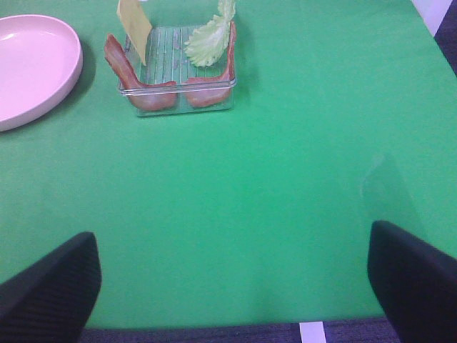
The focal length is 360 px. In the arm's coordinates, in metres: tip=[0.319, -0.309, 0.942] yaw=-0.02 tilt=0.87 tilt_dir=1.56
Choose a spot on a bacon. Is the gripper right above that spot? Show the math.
Bacon: at (150, 101)
Spot straight below the gripper: (223, 315)
Offset right in the picture ≈ -0.087 m
Offset up in the picture ≈ 0.229 m
Picture right, in the arm's axes = (cos(yaw), sin(yaw)) = (cos(-0.02), sin(-0.02)) = (1.000, -0.020)
Picture up, in the arm's axes = (-sin(yaw), cos(yaw)) = (0.020, 1.000)
Move = offset right × picture right + offset up × picture up = -0.087 × (1.000, -0.020) + 0.229 × (0.020, 1.000) = (-0.082, 0.231) m
Target = tip + move = (0.319, -0.309) + (-0.082, 0.231) = (0.237, -0.078) m
Distance to move = √((-0.082)² + 0.231²) = 0.245 m
Lined up (within 0.02 m)? 0.245 ≥ 0.02, so no
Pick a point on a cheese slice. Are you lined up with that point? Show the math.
Cheese slice: at (137, 25)
Spot straight below the gripper: (223, 315)
Offset right in the picture ≈ -0.117 m
Offset up in the picture ≈ 0.360 m
Picture right, in the arm's axes = (cos(yaw), sin(yaw)) = (cos(-0.02), sin(-0.02)) = (1.000, -0.020)
Picture up, in the arm's axes = (-sin(yaw), cos(yaw)) = (0.020, 1.000)
Move = offset right × picture right + offset up × picture up = -0.117 × (1.000, -0.020) + 0.360 × (0.020, 1.000) = (-0.110, 0.362) m
Target = tip + move = (0.319, -0.309) + (-0.110, 0.362) = (0.209, 0.053) m
Distance to move = √((-0.110)² + 0.362²) = 0.378 m
Lined up (within 0.02 m)? 0.378 ≥ 0.02, so no
